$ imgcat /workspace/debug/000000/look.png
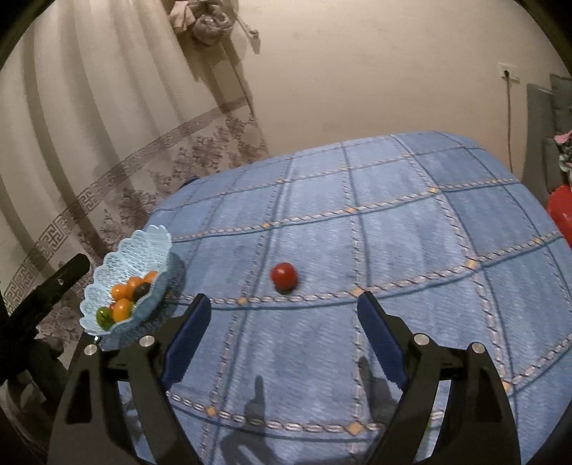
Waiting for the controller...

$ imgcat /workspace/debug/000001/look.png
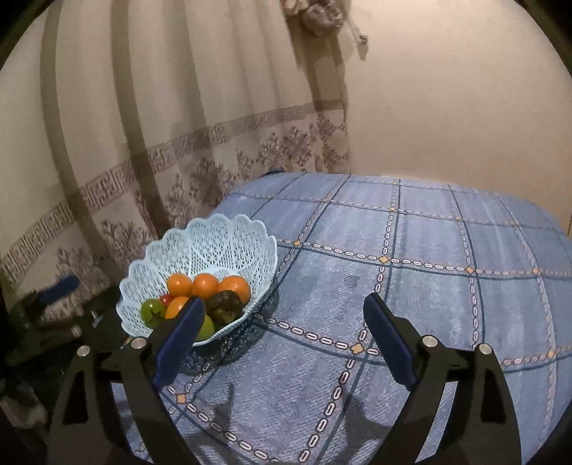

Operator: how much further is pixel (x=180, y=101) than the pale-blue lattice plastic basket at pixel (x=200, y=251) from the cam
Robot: 2.7 inches.
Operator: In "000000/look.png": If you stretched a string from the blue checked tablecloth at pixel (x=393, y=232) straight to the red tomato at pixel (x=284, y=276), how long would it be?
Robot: 5.5 inches.
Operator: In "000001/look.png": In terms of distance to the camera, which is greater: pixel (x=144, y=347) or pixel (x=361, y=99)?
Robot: Pixel (x=361, y=99).
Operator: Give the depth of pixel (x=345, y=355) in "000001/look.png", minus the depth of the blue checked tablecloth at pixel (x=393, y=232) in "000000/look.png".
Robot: -2.3 inches.
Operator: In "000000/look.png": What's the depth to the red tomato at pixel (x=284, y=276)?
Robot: 8.8 inches.
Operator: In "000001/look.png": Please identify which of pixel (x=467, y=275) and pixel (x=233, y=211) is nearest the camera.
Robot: Pixel (x=467, y=275).
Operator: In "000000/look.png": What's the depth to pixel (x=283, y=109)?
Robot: 40.1 inches.
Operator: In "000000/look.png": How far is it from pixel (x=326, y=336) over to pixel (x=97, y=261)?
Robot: 21.4 inches.
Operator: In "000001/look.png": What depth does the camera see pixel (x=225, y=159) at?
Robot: 19.9 inches.
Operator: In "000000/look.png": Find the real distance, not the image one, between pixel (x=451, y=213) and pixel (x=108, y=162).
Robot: 29.0 inches.
